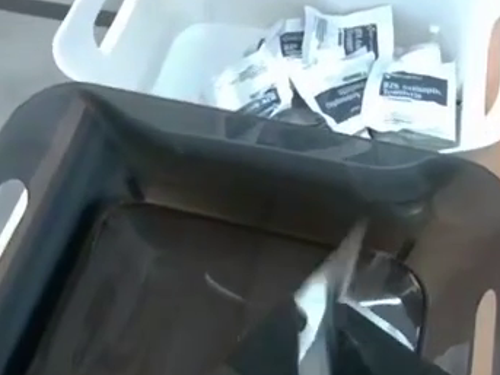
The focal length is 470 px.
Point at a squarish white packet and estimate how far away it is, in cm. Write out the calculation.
Position in the image: (411, 88)
Edges: (365, 94), (455, 94)
Size in pixels = 455 - 365 = 90 px
True size ≈ 5.0 cm
Distance from the camera = focal length × true size / size in pixels = 470 × 5.0 / 90 = 26.1 cm
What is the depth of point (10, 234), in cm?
19.3
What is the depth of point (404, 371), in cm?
7.1
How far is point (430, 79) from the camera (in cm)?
25.7
